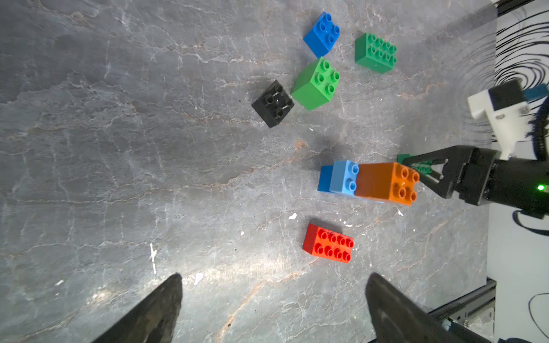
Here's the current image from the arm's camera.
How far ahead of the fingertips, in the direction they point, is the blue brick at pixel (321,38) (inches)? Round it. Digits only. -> 8
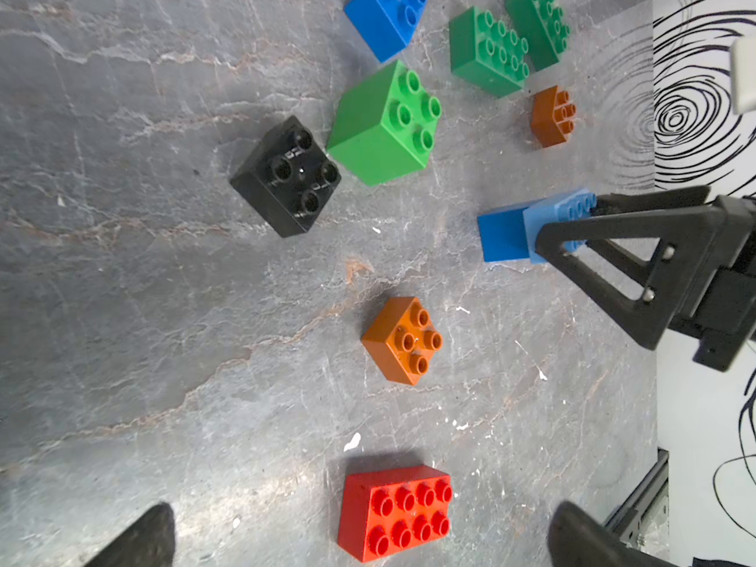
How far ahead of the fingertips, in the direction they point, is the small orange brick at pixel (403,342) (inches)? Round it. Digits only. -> 4
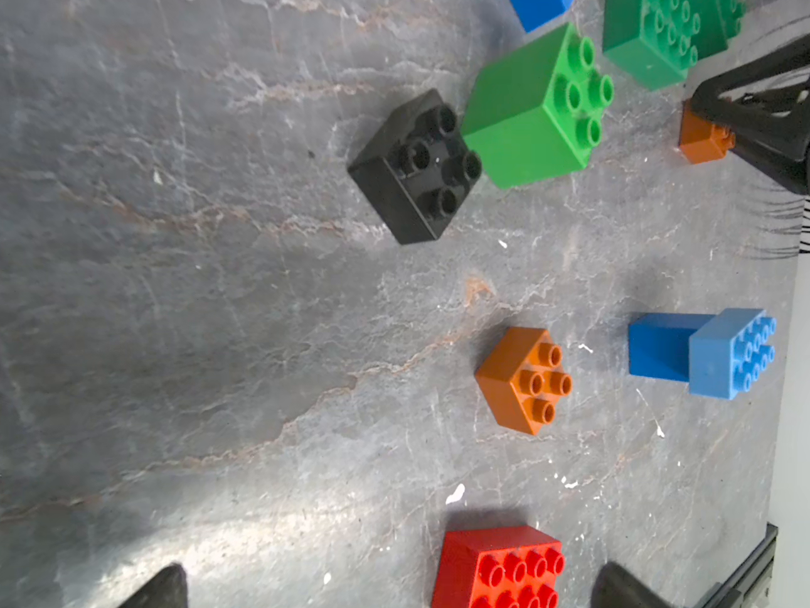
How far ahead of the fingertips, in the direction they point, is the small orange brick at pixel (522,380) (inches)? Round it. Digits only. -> 3
